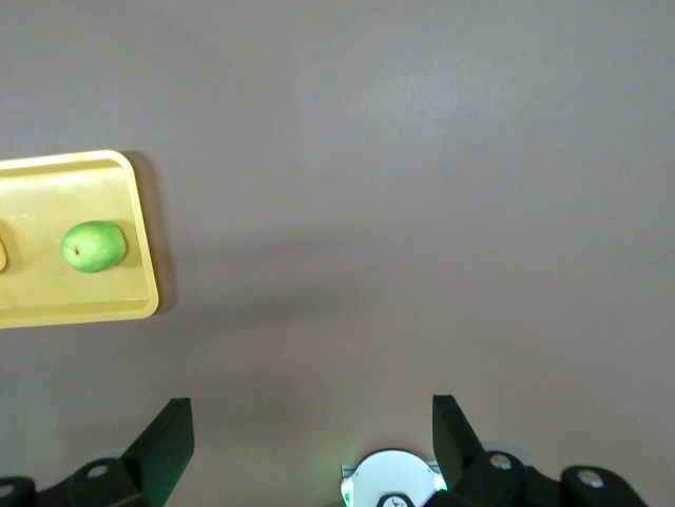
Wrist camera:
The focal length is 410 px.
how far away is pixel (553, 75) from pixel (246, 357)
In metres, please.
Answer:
approx 0.630 metres
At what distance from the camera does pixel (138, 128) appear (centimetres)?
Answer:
I'd say 60.9 centimetres.
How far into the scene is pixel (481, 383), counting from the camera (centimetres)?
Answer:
I'd say 67.1 centimetres.
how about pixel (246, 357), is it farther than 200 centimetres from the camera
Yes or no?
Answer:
no
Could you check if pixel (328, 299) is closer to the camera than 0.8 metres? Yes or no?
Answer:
yes
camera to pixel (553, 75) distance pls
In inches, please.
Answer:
Depth: 21.9 inches.
